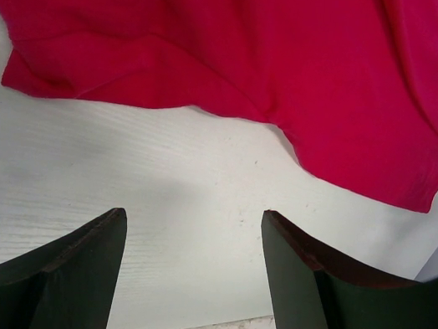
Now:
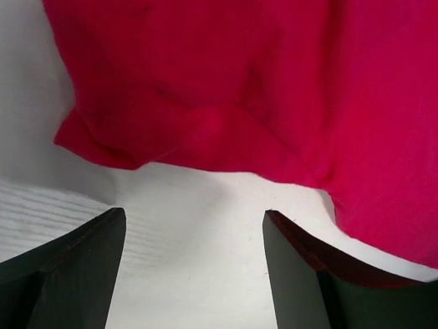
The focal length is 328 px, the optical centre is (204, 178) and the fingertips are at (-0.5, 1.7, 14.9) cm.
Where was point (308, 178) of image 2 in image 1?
[252, 111]
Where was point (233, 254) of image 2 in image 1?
[203, 199]
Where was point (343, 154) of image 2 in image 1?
[281, 83]
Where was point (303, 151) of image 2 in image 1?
[240, 82]
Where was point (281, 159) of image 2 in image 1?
[219, 91]
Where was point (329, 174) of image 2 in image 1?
[273, 106]
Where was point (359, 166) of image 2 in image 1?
[302, 96]
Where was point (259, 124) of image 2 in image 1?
[186, 53]
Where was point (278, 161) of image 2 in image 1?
[217, 93]
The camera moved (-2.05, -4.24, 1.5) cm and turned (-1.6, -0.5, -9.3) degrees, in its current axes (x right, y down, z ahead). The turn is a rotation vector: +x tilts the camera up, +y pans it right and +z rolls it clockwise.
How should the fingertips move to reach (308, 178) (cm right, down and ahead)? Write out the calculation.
In image 1: (252, 111)
Lens distortion: small
Corrected for the turn = (252, 111) rotated by (1.6, 0.5, 9.3) degrees = (266, 110)
Parallax in y = 110 - 178 = -68 px
Pixels from centre = 110 - 178 = -68 px
Depth = (focal length * move down - pixels from centre * move ahead) / parallax = (328 * (-4.24) - (-68) * 1.5) / (-68) = (-1390.72 - (-102)) / (-68) = -1288.72 / (-68) = 19.0 cm
Right of the camera = (x - centre x) * depth / focal length = (308 - 204) * 19.0 / 328 = 6.0 cm
Down from the camera = (y - centre y) * depth / focal length = (178 - 178) * 19.0 / 328 = 0.0 cm
From the fingertips = (right, down, depth) - fingertips = (6.0, 0.0, 19.0) - (-0.5, 1.7, 14.9) = (6.5, -1.7, 4.1) cm
If I closed now, would that point be between the fingertips? no
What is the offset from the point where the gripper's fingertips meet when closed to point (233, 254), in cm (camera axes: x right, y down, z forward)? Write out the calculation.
In image 1: (203, 199)
Lens distortion: small
Corrected for the turn = (203, 199) rotated by (1.6, 0.5, 9.3) degrees = (203, 190)
Parallax in y = 190 - 254 = -64 px
Pixels from centre = 190 - 178 = 12 px
Depth = (focal length * move down - pixels from centre * move ahead) / parallax = (328 * (-4.24) - 12 * 1.5) / (-64) = (-1390.72 - 18) / (-64) = -1408.72 / (-64) = 22.0 cm
Right of the camera = (x - centre x) * depth / focal length = (233 - 204) * 22.0 / 328 = 1.9 cm
Down from the camera = (y - centre y) * depth / focal length = (254 - 178) * 22.0 / 328 = 5.1 cm
From the fingertips = (right, down, depth) - fingertips = (1.9, 5.1, 22.0) - (-0.5, 1.7, 14.9) = (2.4, 3.4, 7.1) cm
If I closed now, would that point be between the fingertips? no
